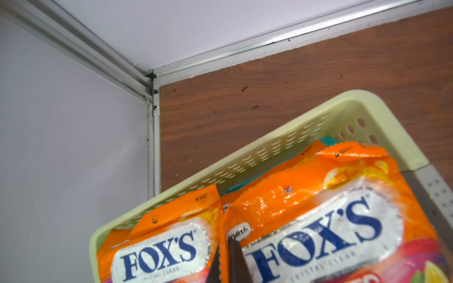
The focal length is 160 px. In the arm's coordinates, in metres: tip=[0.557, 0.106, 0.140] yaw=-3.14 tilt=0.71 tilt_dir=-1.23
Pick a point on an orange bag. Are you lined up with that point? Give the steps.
Orange bag: at (331, 220)
Spot straight below the gripper: (251, 209)
Gap right in the image ≈ 0.056 m
Gap up in the image ≈ 0.013 m (measured parallel to the ground, though from here the point appears below the landing spot)
Image right, in the arm's axes = (cos(yaw), sin(yaw)) = (cos(-3.14), sin(-3.14)) = (-1.000, -0.002)
Image up, in the arm's axes = (-sin(yaw), cos(yaw)) = (0.002, -1.000)
Move = gap right × image right + gap up × image up = 0.056 × (-1.000, -0.002) + 0.013 × (0.002, -1.000) = (-0.056, -0.013) m
New position = tip + move = (0.557, 0.106) + (-0.056, -0.013) = (0.501, 0.093) m
Distance to move = √((-0.056)² + (-0.013)²) = 0.057 m
Lined up (within 0.02 m)? 0.057 ≥ 0.02, so no
